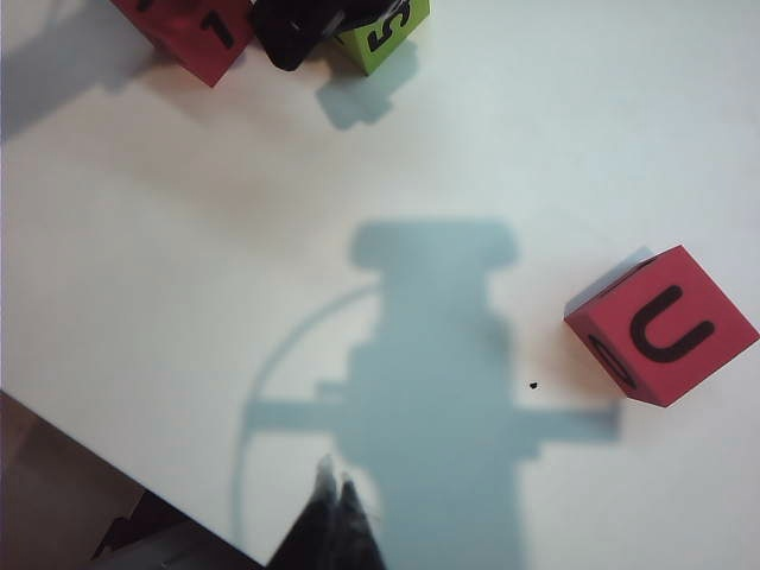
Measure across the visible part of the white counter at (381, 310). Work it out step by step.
Physical size ≈ 26.4 cm
Opposite edges: (381, 67), (381, 546)
Size in the image = 546 - 67 = 479 px
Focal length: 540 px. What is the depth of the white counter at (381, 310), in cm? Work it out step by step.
Distance = focal length × physical size / size in the image = 540 × 26.4 / 479 = 29.8 cm
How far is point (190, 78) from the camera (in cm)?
32.8
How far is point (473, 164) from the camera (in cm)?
30.1
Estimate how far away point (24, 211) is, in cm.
33.0
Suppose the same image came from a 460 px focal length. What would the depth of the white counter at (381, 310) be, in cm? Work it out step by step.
Distance = focal length × physical size / size in the image = 460 × 26.4 / 479 = 25.4 cm
